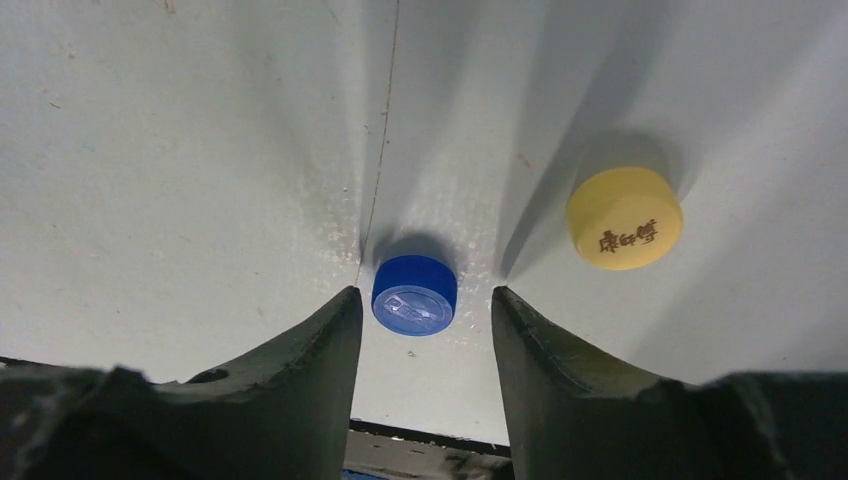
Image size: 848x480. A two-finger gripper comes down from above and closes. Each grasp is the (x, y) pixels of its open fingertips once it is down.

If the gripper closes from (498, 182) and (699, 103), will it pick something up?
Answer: No

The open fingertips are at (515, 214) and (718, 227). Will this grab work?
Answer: Yes

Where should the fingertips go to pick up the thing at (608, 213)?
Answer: [[535, 245], [716, 179]]

